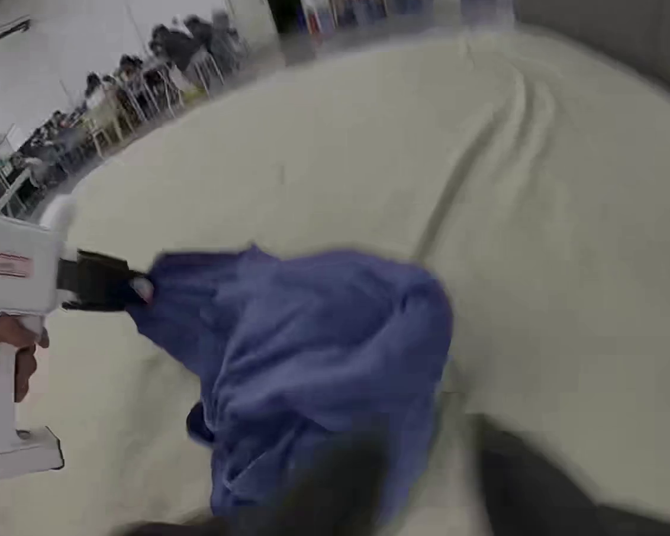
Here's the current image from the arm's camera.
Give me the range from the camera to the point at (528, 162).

roughly 32cm

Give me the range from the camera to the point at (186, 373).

roughly 32cm

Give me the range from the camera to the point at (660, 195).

roughly 23cm

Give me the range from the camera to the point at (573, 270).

roughly 23cm

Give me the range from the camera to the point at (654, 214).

roughly 22cm

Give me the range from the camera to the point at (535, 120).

roughly 37cm

